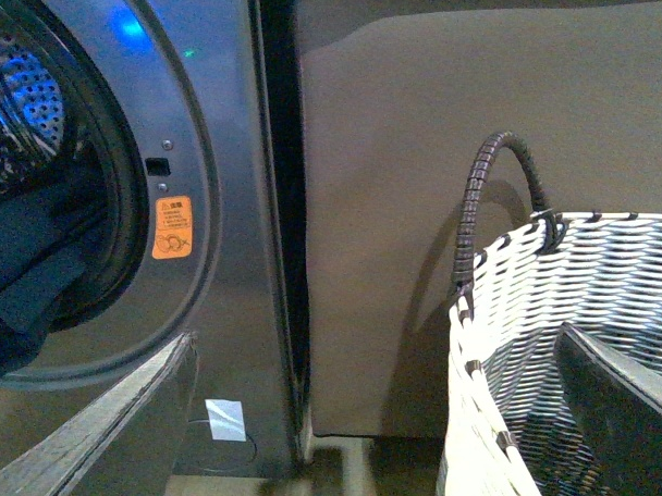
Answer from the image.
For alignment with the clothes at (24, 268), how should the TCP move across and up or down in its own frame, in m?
left: 0.271 metres, down: 0.135 metres

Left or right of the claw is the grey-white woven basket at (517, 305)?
right

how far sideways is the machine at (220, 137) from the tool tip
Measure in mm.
left: 87 millimetres

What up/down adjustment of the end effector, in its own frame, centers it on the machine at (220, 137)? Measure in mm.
down: 22 millimetres

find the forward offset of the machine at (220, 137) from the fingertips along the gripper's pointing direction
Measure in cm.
22.8 centimetres

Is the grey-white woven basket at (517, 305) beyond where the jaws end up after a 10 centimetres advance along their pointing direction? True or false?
true

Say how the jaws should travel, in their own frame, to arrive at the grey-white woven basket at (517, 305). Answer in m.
right: 0.130 metres, down: 0.132 metres, forward: 0.177 metres

